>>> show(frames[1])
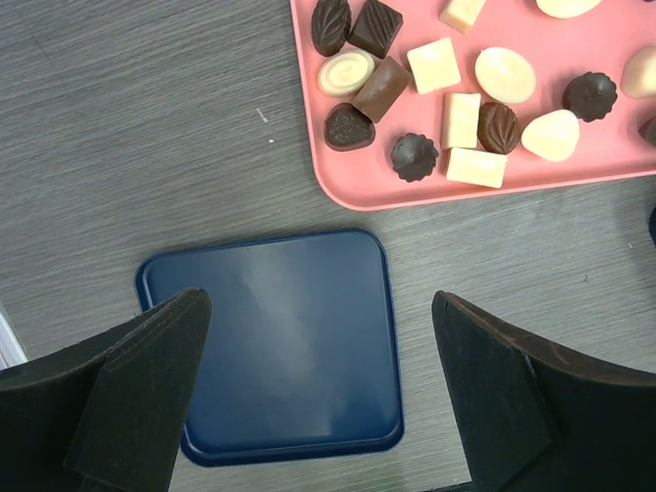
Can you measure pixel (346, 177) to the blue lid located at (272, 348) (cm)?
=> Just about 14.3 cm.
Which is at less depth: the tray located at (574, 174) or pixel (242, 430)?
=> The tray located at (574, 174) is nearer.
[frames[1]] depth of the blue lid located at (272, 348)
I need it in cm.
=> Its depth is about 31.3 cm.
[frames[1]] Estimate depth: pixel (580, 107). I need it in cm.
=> Depth: 24.4 cm.
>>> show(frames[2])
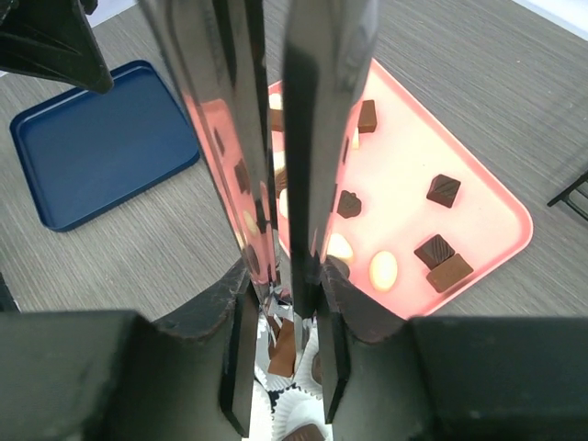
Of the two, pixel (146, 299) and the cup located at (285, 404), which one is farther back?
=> Pixel (146, 299) is deeper.
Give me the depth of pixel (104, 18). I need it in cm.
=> The camera is 51.5 cm from pixel (104, 18).
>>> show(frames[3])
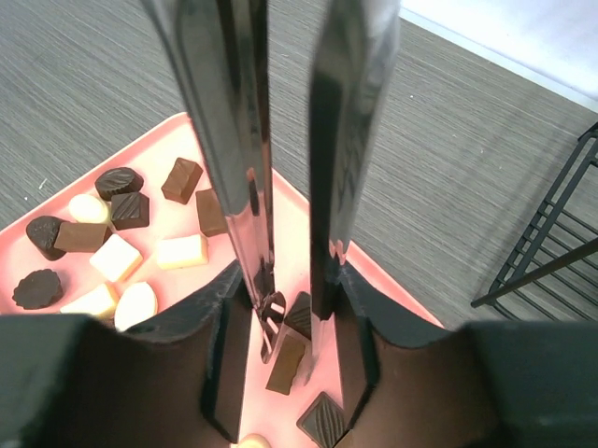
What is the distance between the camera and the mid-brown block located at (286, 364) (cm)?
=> 24.0 cm.
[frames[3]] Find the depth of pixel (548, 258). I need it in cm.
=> Estimated at 28.0 cm.
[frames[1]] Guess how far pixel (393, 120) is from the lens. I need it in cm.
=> Pixel (393, 120) sits about 26.5 cm away.
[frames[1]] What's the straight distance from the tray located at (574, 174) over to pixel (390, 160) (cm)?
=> Looks like 12.4 cm.
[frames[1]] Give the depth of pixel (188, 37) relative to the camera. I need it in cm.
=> Approximately 25.8 cm.
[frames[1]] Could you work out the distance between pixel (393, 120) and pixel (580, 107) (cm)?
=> Just about 11.4 cm.
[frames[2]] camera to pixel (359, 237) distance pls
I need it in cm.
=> Pixel (359, 237) sits about 35.3 cm away.
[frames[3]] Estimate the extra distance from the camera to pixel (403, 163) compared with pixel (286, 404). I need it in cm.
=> Roughly 7.9 cm farther from the camera.
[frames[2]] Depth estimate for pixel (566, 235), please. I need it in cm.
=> Around 34.6 cm.
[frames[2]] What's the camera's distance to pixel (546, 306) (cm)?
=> About 32.0 cm.
